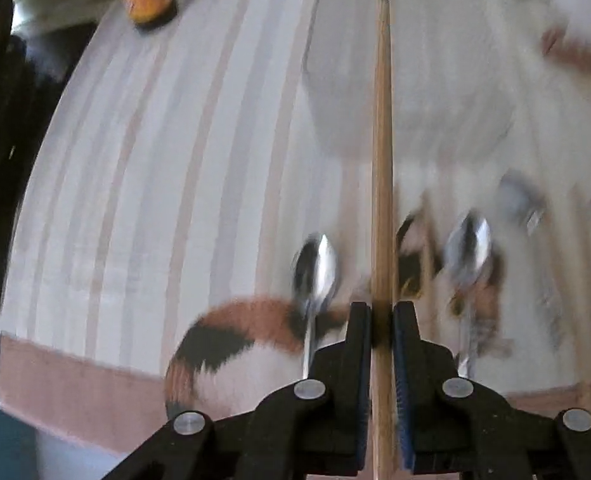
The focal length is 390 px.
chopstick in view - True.
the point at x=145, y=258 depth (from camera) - 0.319 metres.
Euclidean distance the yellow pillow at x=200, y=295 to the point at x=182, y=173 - Yellow pillow not visible.
